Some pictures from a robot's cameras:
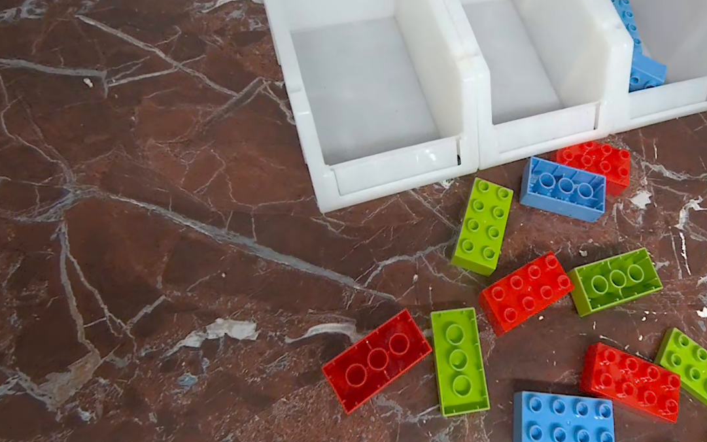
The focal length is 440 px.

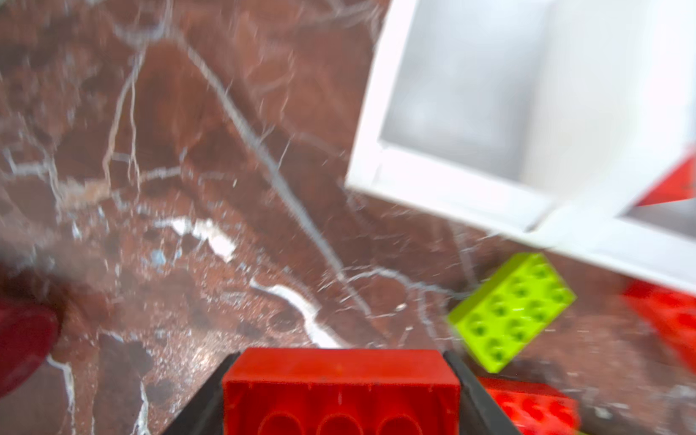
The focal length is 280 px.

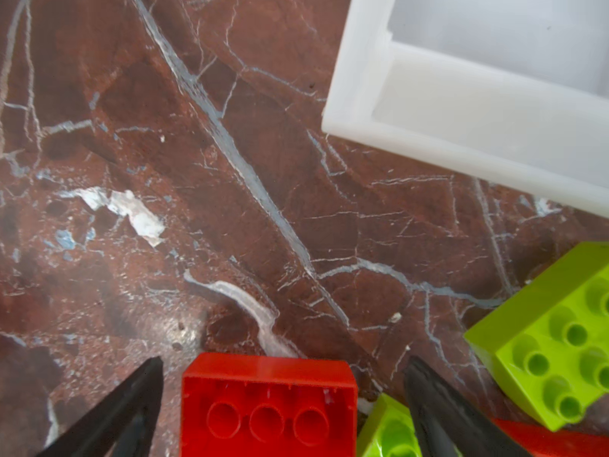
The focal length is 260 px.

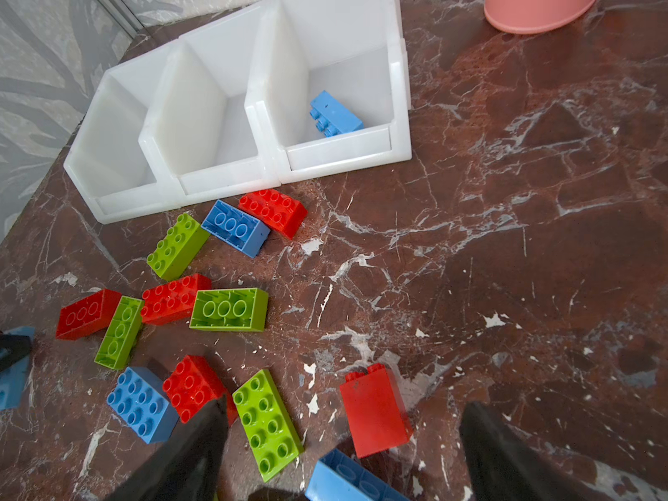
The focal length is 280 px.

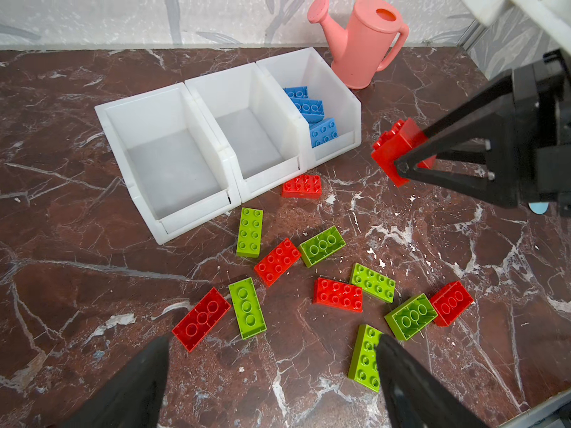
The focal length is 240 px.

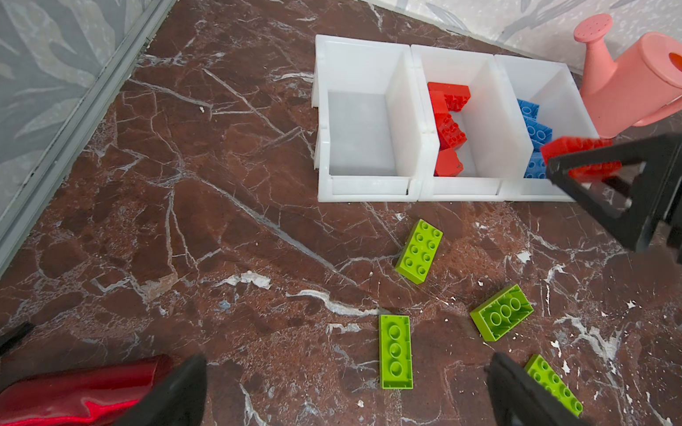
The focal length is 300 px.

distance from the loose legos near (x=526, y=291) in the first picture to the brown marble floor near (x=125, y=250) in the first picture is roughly 0.28 m
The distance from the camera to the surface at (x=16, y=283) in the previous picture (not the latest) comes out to 0.27 m.
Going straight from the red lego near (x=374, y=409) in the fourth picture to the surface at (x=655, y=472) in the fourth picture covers 0.15 m.
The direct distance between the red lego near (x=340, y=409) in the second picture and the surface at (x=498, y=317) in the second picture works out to 0.13 m.
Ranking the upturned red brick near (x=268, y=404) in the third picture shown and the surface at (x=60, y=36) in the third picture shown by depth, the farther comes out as the surface at (x=60, y=36) in the third picture shown.
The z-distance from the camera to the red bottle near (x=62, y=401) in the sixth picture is 0.22 m.
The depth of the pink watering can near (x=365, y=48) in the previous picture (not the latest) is 0.46 m.
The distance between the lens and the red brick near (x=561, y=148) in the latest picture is 0.23 m.
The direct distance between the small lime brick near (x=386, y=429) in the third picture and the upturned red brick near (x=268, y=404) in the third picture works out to 0.05 m.
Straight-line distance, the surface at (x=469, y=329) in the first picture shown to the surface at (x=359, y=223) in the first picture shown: 0.11 m.
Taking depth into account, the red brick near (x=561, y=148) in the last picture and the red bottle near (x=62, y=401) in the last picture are 0.42 m apart.
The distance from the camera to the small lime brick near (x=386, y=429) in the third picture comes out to 0.10 m.
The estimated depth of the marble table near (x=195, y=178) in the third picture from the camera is 0.12 m.
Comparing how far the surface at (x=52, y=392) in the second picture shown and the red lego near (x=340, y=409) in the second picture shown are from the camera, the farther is the surface at (x=52, y=392) in the second picture shown.
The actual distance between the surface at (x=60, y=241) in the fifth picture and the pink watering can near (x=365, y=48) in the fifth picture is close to 0.58 m.
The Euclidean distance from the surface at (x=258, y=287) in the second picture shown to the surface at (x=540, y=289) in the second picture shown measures 0.17 m.
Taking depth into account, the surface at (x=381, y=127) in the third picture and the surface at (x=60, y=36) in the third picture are 0.16 m apart.
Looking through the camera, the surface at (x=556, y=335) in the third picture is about 0.10 m away.
